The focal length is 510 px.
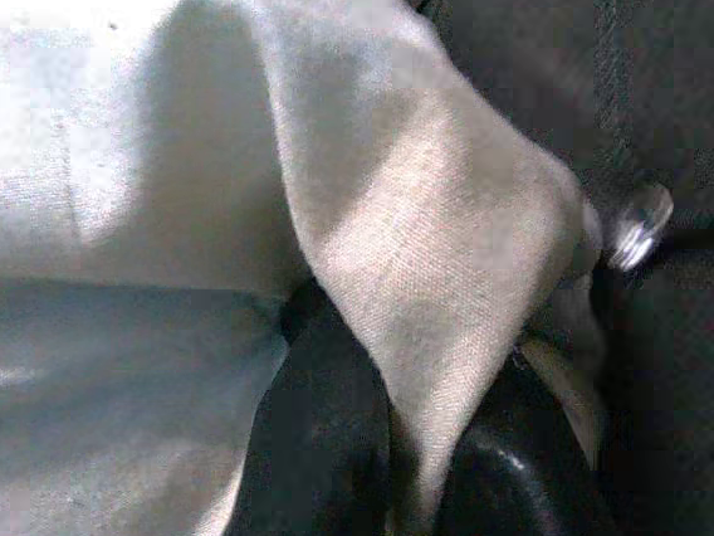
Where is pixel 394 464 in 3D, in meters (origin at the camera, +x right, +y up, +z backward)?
(0.005, -0.025, -0.065)

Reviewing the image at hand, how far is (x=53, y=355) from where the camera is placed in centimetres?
7.3

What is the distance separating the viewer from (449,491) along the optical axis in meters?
0.061

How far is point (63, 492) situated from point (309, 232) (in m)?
0.053

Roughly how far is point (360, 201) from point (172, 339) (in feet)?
0.127

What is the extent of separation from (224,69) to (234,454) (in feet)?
0.194

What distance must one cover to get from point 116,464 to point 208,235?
0.038 m

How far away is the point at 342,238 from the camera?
64 millimetres

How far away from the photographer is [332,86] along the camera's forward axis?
0.061 meters

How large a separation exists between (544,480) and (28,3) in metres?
0.084

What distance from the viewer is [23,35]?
2.50 inches

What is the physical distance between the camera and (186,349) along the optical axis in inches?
3.21

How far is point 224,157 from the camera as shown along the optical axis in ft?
0.212

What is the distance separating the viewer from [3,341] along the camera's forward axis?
0.232ft

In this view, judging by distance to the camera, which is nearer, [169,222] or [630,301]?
[169,222]

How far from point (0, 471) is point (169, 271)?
3.7 centimetres

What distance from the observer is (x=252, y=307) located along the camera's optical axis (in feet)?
0.280

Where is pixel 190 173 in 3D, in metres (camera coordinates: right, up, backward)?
(-0.021, 0.012, -0.063)

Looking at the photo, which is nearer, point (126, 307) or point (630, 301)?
point (126, 307)

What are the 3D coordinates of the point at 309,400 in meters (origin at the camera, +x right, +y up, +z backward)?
(-0.006, -0.016, -0.061)
